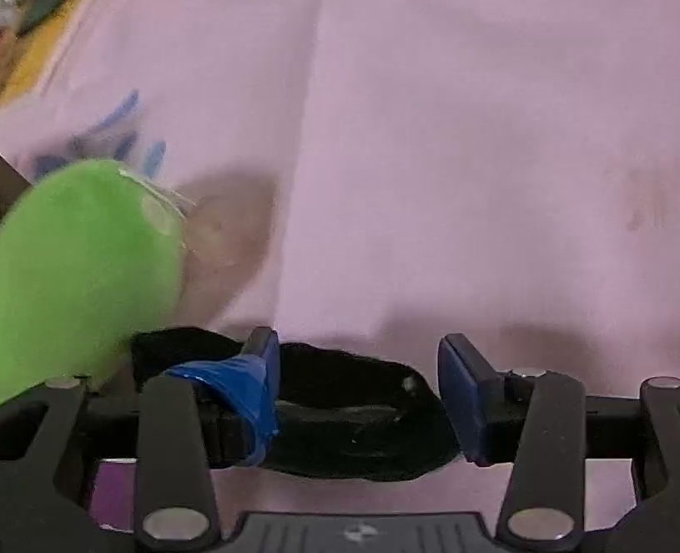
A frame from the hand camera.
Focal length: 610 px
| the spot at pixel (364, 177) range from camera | 23.1 centimetres |
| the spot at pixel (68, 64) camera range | 45.2 centimetres |
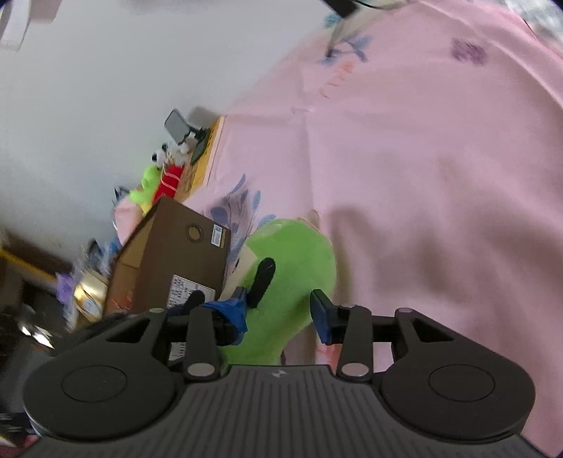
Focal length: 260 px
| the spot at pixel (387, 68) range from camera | 24.8 centimetres |
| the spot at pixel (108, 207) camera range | 103.0 centimetres |
